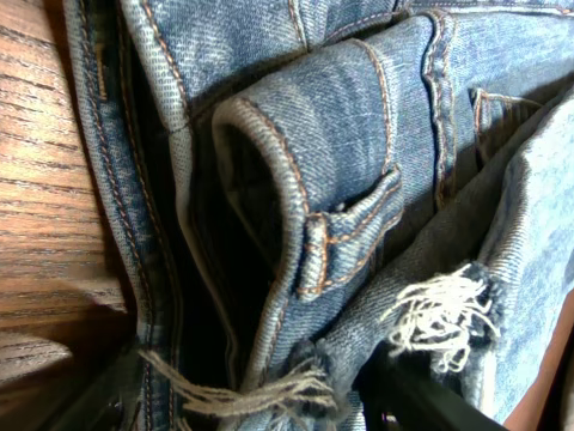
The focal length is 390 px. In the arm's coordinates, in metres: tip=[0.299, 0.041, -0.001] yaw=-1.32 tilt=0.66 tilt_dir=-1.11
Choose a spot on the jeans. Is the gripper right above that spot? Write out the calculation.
Jeans: pixel (315, 181)
Where the gripper would land: (247, 354)
Gap right in the image ≈ 0.003 m
Gap up in the image ≈ 0.047 m
Image right, in the arm's axes = (cos(yaw), sin(yaw)) = (cos(-1.32), sin(-1.32)) = (0.248, -0.969)
Image up, in the arm's axes = (-sin(yaw), cos(yaw)) = (0.969, 0.248)
Move = gap right * image right + gap up * image up = 0.003 * (0.248, -0.969) + 0.047 * (0.969, 0.248) = (0.046, 0.009) m
Goal = tip + move = (0.299, 0.041) + (0.046, 0.009) = (0.345, 0.050) m
Distance to move = sqrt(0.046^2 + 0.009^2) = 0.047 m
Lined up (within 0.02 m)? 0.047 >= 0.02, so no
